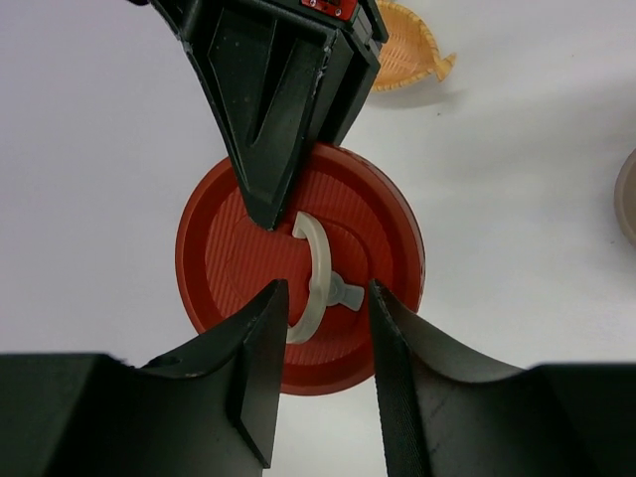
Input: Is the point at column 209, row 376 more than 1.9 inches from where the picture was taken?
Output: yes
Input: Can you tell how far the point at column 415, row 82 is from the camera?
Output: approximately 0.474 metres
